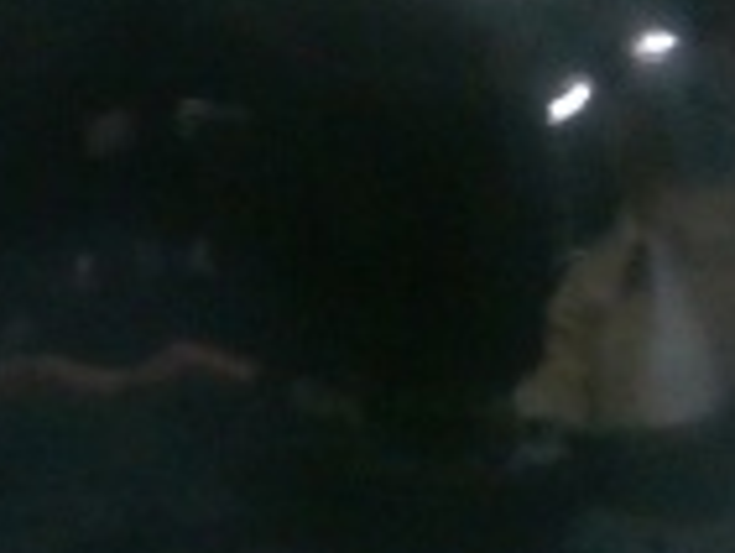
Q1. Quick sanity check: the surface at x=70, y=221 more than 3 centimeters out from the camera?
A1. yep

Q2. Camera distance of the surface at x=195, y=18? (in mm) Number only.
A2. 53

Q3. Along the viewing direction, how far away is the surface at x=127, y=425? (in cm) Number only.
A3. 5.8

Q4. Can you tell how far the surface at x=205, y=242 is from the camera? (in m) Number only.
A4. 0.055

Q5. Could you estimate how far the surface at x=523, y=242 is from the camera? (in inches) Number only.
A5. 2.2

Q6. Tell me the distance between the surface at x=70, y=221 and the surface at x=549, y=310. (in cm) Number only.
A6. 2.4

